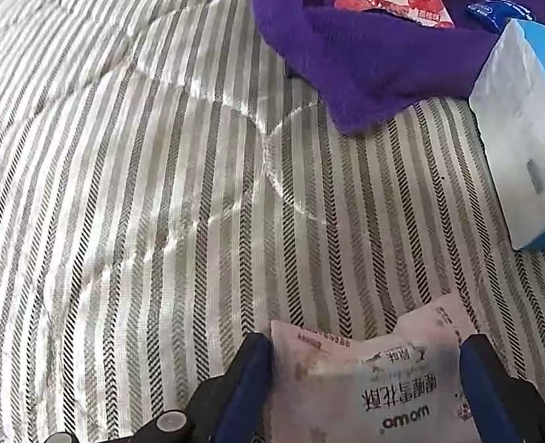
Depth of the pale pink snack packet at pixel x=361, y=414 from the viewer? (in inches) 4.3
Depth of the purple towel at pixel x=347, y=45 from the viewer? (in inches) 5.9
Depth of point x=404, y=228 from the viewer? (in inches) 5.9
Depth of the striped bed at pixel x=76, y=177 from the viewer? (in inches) 6.2
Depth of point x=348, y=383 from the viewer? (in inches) 4.3
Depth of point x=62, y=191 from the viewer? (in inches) 6.1
